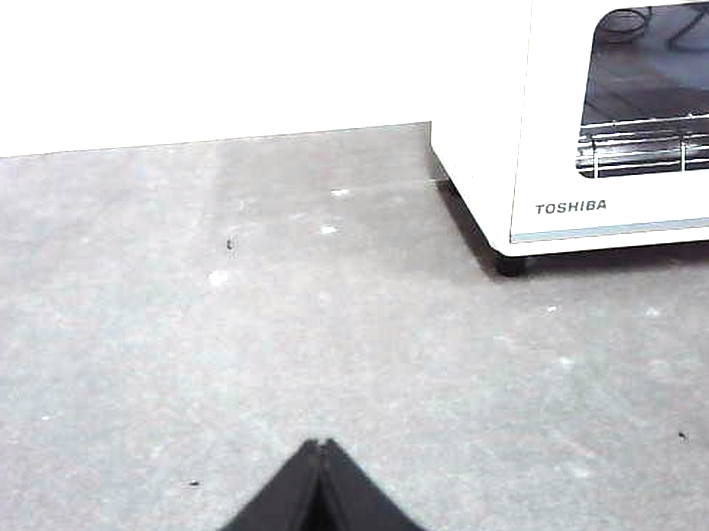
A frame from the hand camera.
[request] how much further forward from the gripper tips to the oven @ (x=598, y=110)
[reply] Roughly 26cm.
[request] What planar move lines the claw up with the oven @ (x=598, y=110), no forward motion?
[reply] 15cm right; 6cm up.
